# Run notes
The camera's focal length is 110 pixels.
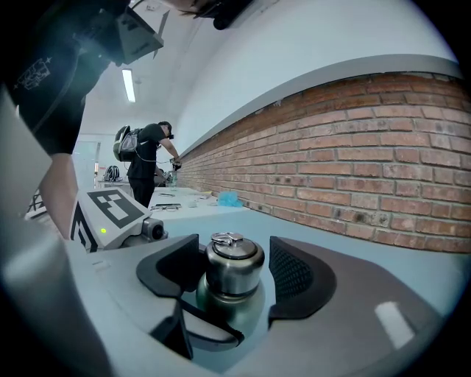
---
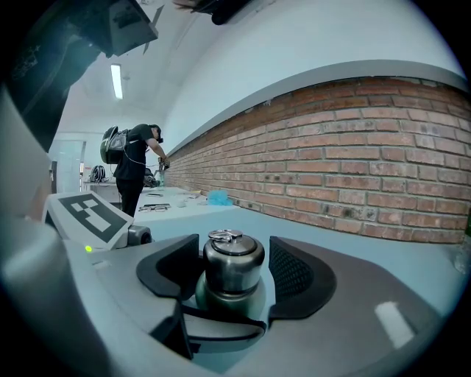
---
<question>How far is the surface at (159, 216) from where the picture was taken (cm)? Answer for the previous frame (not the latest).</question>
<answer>45.7cm</answer>
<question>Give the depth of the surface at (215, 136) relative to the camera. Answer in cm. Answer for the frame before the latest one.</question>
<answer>114.6cm</answer>
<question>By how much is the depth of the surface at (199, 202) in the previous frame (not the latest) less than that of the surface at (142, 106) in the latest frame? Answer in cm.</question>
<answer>150.5cm</answer>
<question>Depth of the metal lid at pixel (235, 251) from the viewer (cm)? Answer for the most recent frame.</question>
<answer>8.9cm</answer>
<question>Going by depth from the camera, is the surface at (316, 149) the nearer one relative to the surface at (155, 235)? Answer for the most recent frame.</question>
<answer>No</answer>
